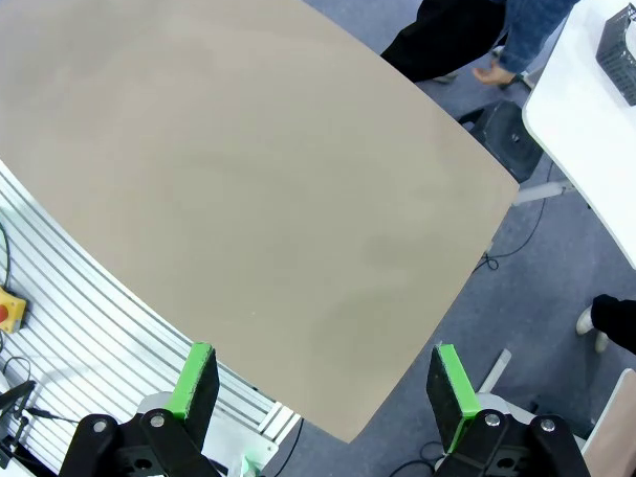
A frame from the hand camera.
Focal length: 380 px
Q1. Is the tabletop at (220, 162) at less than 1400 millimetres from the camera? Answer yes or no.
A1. yes

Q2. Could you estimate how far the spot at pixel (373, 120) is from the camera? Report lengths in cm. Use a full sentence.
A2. The spot at pixel (373, 120) appears at a camera distance of 64.4 centimetres.

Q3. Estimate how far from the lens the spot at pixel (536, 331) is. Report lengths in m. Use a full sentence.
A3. The depth of the spot at pixel (536, 331) is 1.718 metres.

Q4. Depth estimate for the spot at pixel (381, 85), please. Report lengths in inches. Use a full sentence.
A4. The estimated depth of the spot at pixel (381, 85) from the camera is 25.7 inches.

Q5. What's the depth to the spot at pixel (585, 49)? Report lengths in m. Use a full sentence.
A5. The depth of the spot at pixel (585, 49) is 0.796 metres.

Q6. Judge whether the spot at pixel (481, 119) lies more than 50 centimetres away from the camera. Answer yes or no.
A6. yes

